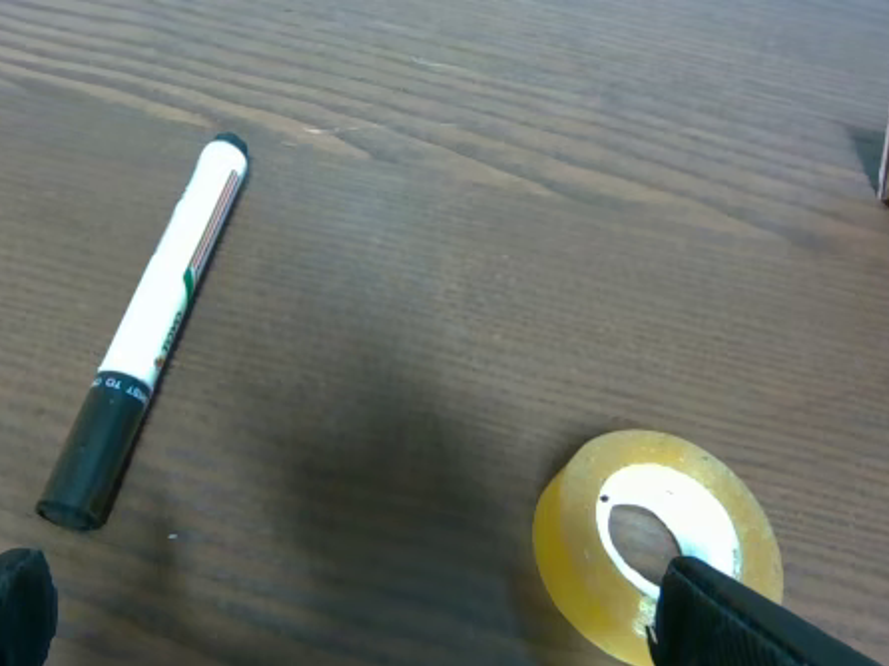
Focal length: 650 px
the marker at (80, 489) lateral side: left
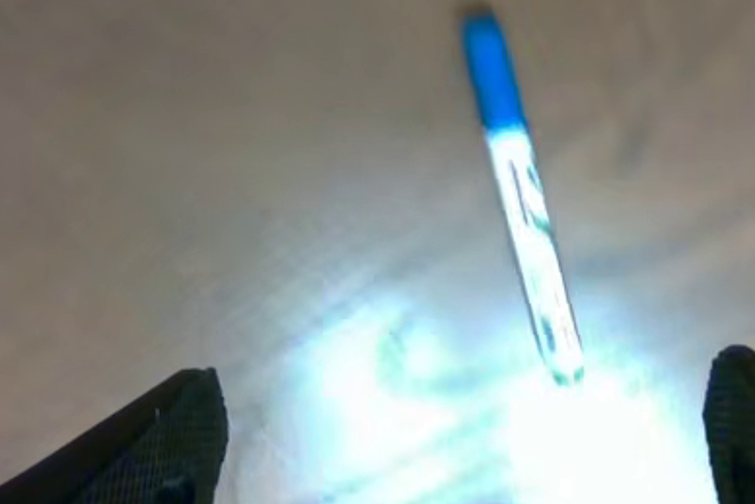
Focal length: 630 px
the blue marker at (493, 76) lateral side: right
